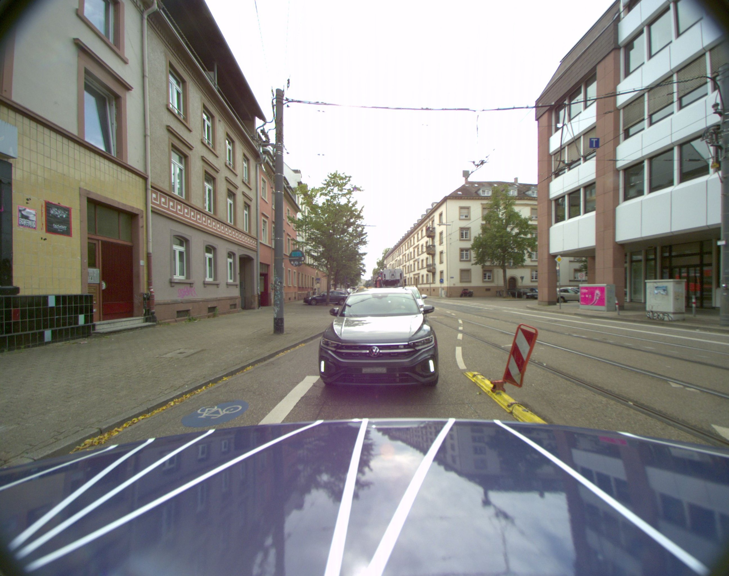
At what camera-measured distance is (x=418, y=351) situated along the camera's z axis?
3.49m

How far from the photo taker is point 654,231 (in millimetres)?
12470

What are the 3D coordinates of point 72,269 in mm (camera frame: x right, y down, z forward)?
(-7395, -534, 6465)

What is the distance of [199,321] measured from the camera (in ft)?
36.7

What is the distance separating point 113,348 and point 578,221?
23415 millimetres

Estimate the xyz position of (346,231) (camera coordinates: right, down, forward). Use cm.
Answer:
(-185, -547, 2378)

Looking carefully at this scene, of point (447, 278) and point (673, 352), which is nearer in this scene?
point (673, 352)

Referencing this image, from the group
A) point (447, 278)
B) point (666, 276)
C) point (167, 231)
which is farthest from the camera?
point (447, 278)

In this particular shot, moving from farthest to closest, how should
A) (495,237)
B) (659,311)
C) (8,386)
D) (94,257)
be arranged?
(495,237) → (659,311) → (94,257) → (8,386)

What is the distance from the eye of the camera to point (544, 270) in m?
19.6

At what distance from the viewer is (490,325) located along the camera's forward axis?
1064 centimetres

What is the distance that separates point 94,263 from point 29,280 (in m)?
3.25

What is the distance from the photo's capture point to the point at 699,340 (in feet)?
25.7

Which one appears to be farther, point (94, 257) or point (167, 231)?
point (167, 231)

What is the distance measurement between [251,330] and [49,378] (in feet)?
18.4

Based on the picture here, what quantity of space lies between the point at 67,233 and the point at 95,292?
172 cm

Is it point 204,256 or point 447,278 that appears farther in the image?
point 447,278

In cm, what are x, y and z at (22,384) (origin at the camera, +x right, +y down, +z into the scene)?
(-552, 150, 412)

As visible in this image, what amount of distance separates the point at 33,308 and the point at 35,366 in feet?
4.97

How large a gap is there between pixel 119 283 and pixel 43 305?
2.29 m

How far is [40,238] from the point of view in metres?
5.79

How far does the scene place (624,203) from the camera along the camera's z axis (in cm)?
1411

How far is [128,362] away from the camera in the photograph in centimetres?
543
